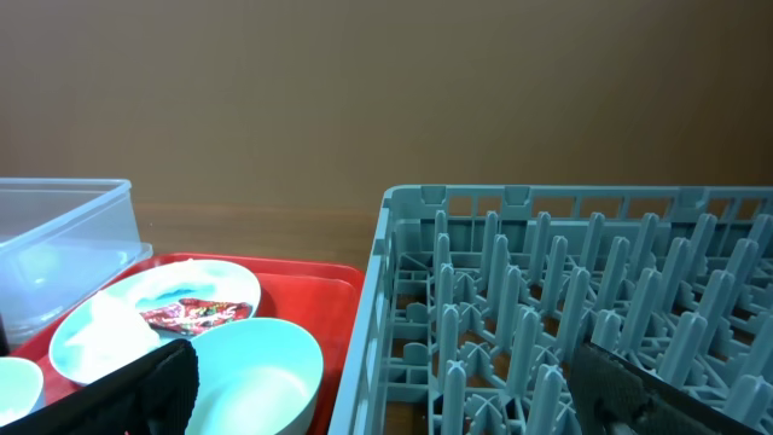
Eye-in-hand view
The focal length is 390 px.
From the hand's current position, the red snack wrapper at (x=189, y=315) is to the left.
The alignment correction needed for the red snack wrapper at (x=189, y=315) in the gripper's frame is 8 in to the left and 7 in down.
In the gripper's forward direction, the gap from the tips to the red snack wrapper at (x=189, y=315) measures 9 in.
